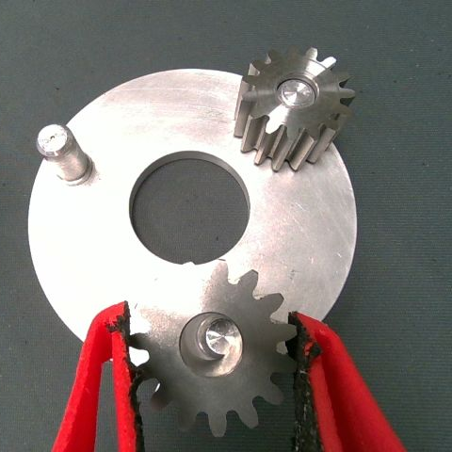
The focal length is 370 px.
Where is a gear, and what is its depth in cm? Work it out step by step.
Location: (293, 108)
Opposite edges: (244, 76), (334, 138)
Apparent size = sqrt((334 - 244)^2 + (138 - 76)^2) = 109 px
True size: about 3.9 cm
Depth = focal length * true size / apparent size = 370 * 3.9 / 109 = 13.2 cm
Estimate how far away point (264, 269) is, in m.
0.143
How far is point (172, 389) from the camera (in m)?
0.082
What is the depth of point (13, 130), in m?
0.171
